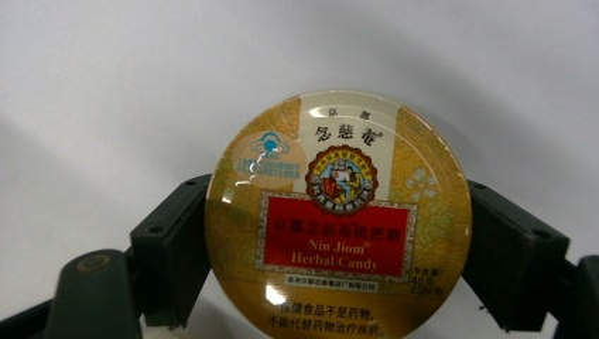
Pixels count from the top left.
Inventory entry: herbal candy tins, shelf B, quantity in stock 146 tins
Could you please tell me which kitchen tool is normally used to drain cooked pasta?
A colander
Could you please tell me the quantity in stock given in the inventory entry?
The inventory entry gives a quantity of 146 tins in stock.
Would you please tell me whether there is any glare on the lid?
Yes, there are a few small bright reflections on the shiny lid.
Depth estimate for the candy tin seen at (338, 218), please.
8 cm.
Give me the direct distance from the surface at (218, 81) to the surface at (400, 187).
7 cm.
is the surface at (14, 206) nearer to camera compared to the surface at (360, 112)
Nope.
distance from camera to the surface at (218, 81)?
11 cm.
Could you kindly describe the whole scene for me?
A round, gold-coloured tin of Nin Jiom Herbal Candy sits between the black fingers of a gripper. Its lid has a red label, a colourful round emblem and Chinese writing. The background is a plain, pale surface with soft shadows.
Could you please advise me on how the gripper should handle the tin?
Hold it gently but firmly by its opposite sides, keeping it level so that the lid doesn't come off.
